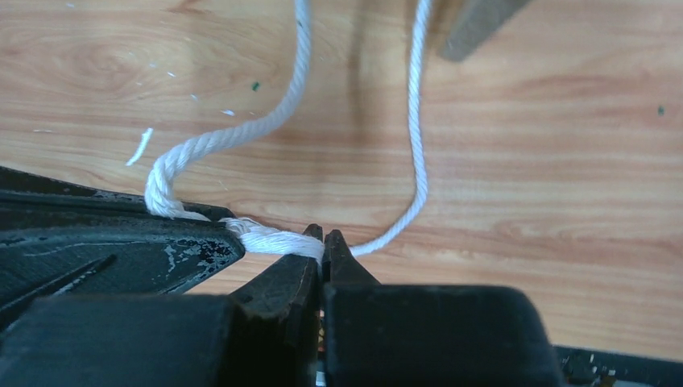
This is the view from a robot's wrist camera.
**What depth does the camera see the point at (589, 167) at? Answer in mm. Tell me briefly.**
Roughly 201 millimetres.

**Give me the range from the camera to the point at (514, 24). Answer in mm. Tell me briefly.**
Depth: 193 millimetres.

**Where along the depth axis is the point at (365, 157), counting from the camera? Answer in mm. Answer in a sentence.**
The point at (365, 157) sits about 219 millimetres away.

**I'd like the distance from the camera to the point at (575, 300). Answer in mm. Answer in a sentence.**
It's about 216 millimetres away.

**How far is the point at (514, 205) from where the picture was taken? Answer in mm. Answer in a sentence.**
I'd say 211 millimetres.

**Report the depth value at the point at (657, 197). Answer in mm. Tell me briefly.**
199 millimetres from the camera.

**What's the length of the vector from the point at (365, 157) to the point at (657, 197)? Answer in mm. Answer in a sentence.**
I get 171 millimetres.

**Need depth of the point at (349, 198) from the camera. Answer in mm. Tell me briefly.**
About 225 millimetres.

